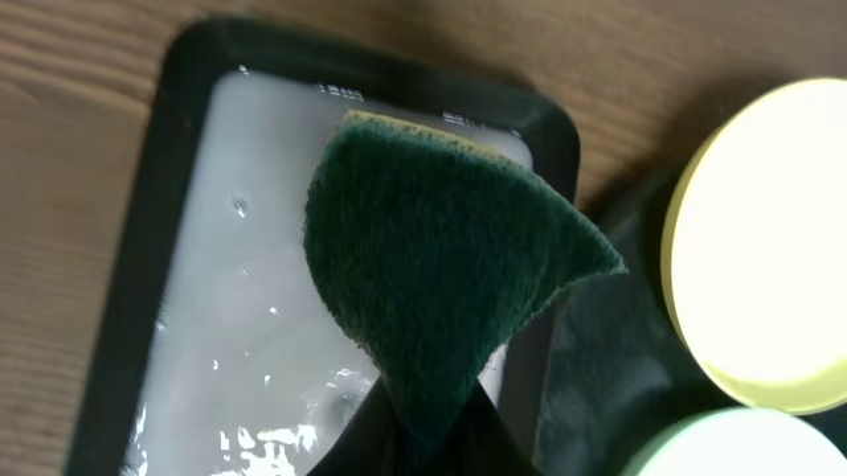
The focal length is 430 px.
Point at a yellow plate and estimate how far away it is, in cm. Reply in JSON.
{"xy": [755, 238], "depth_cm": 25.7}
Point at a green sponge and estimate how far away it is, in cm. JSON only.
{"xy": [447, 243], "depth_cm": 6.5}
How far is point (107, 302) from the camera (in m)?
0.163
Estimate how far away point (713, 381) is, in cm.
23.2
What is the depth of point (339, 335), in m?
0.216
